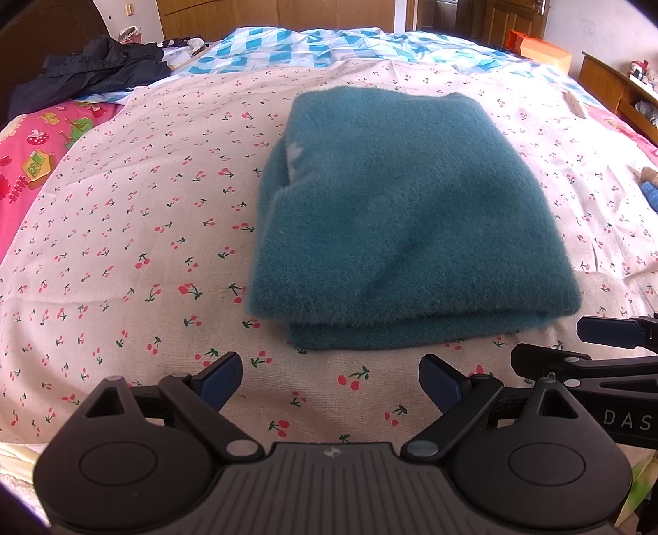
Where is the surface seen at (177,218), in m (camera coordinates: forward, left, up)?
(0.243, 0.137, 0.060)

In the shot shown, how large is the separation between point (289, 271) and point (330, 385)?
0.219ft

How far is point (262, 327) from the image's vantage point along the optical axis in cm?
17.7

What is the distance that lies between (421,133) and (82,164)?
1.545 feet

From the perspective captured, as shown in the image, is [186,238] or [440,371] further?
[186,238]

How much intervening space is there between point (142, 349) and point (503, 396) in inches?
7.61

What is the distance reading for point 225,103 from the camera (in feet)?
1.30

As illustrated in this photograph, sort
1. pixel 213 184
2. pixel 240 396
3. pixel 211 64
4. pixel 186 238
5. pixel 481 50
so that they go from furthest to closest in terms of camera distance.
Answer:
pixel 481 50 → pixel 211 64 → pixel 213 184 → pixel 186 238 → pixel 240 396

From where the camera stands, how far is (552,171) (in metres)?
0.30

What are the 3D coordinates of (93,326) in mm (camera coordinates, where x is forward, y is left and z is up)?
(181, 183, -31)

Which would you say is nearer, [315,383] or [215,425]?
[215,425]

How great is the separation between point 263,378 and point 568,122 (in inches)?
24.67

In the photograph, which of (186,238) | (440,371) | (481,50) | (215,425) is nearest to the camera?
(215,425)

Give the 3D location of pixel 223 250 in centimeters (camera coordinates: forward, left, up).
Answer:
(21.9, 8.1, 2.7)

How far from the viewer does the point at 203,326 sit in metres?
0.18

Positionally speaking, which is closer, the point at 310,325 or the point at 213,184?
the point at 310,325

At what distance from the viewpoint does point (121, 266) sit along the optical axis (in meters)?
0.21

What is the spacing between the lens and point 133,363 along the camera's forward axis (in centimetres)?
16.2

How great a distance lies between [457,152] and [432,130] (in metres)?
0.04

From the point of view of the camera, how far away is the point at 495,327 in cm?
17.1

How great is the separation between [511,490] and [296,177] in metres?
0.18

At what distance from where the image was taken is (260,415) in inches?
5.95

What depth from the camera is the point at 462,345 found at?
17.5cm
